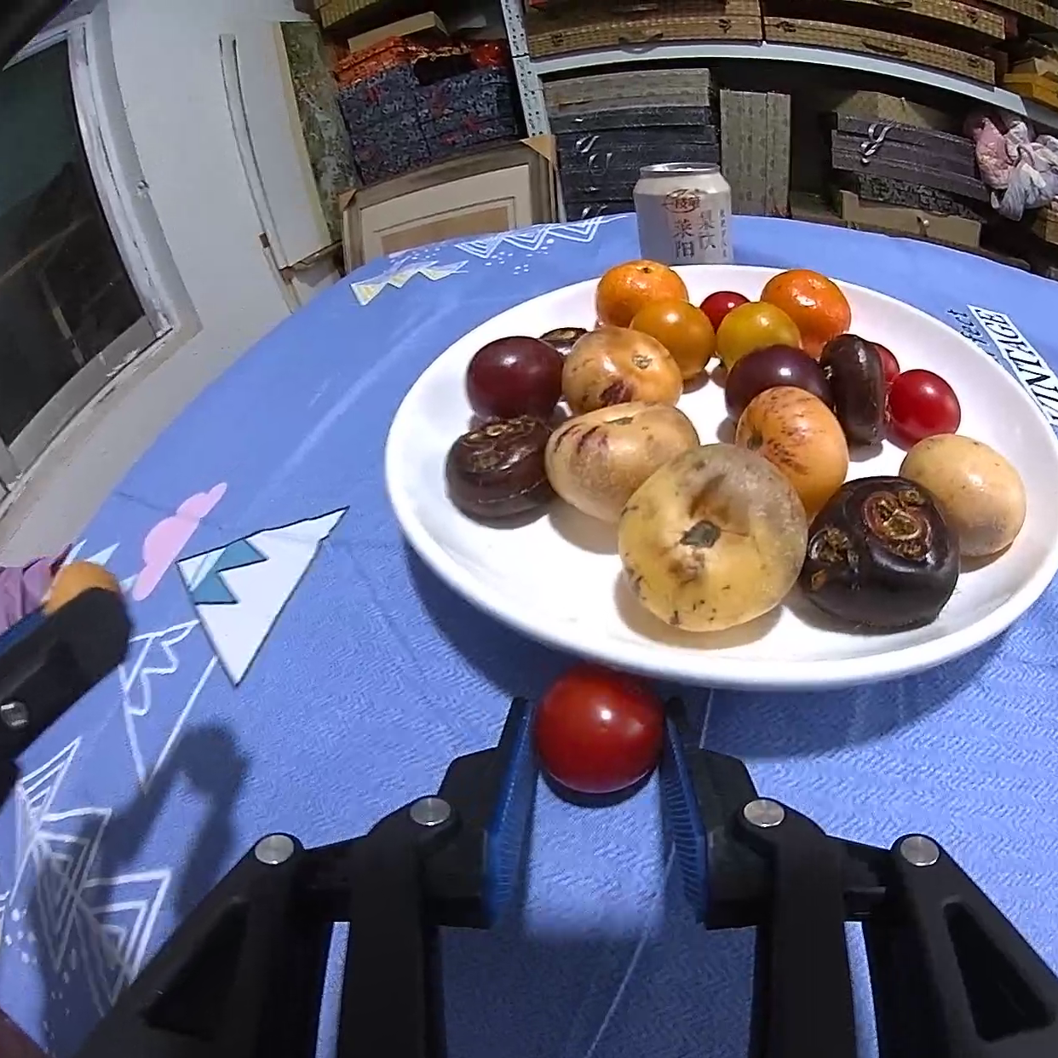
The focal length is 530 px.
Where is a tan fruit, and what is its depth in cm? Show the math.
Pixel: (715, 528)
Edges: (627, 581), (797, 496)
Size in the image = sqrt((797 - 627)**2 + (581 - 496)**2) = 190 px
Physical size ~ 4.5 cm
Depth = focal length * physical size / size in the image = 530 * 4.5 / 190 = 12.6 cm
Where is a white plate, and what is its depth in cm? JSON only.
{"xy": [545, 578], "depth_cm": 15.6}
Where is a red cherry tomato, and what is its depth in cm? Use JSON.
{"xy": [924, 405], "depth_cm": 16.6}
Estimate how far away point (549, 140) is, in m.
0.90
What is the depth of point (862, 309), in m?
0.22
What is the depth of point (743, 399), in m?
0.17
